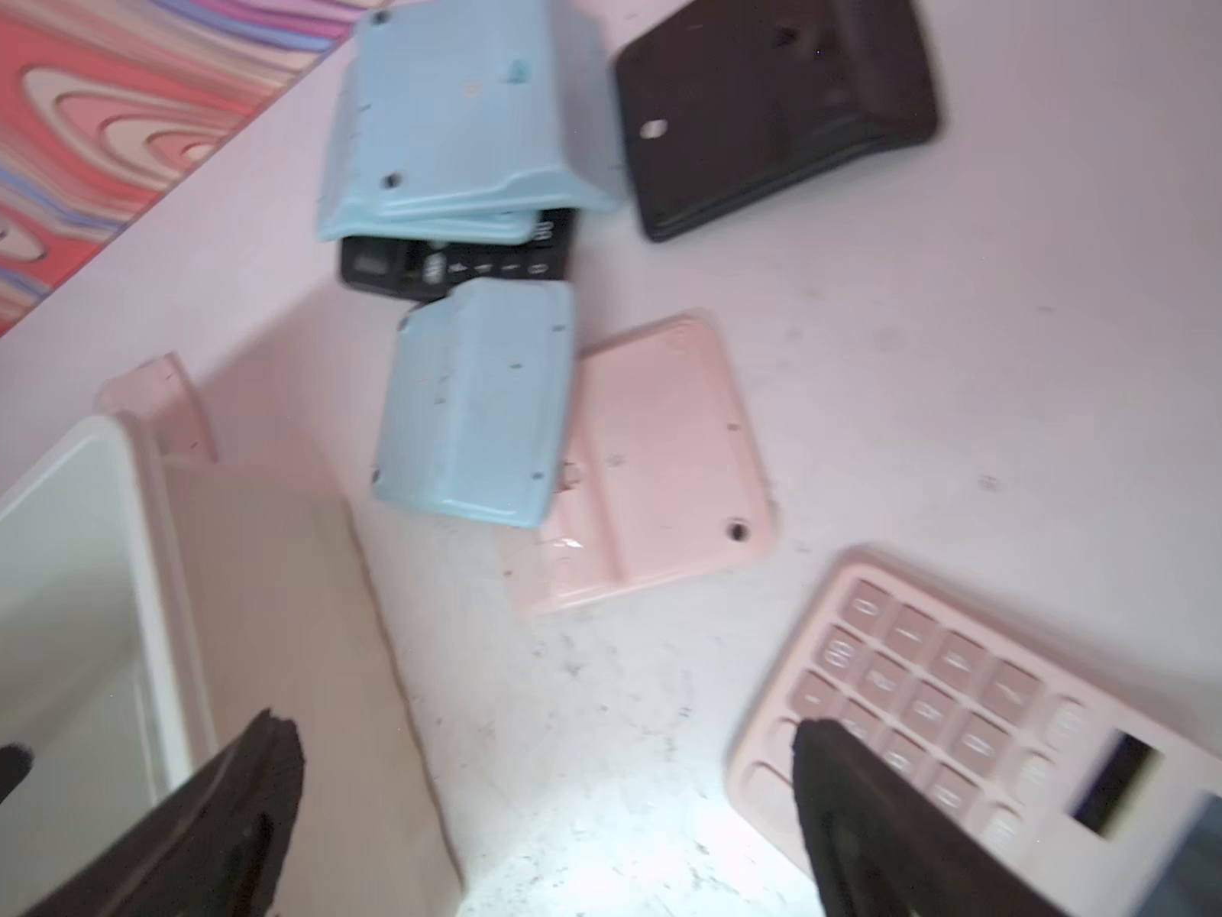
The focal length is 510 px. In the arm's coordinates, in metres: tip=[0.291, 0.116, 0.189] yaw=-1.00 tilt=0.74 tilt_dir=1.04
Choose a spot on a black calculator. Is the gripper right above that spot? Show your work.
Black calculator: pixel (405, 269)
Where the gripper would land: (694, 629)
Offset right in the image ≈ -0.172 m
Offset up in the image ≈ 0.203 m
Image right, in the arm's axes = (cos(yaw), sin(yaw)) = (cos(-1.00), sin(-1.00)) = (0.540, -0.841)
Image up, in the arm's axes = (-sin(yaw), cos(yaw)) = (0.841, 0.540)
Move = offset right × image right + offset up × image up = -0.172 × (0.540, -0.841) + 0.203 × (0.841, 0.540) = (0.078, 0.254) m
New position = tip + move = (0.291, 0.116) + (0.078, 0.254) = (0.369, 0.370) m
Length of the move = √(0.078² + 0.254²) = 0.266 m
Lined up (within 0.02 m)? 0.266 ≥ 0.02, so no
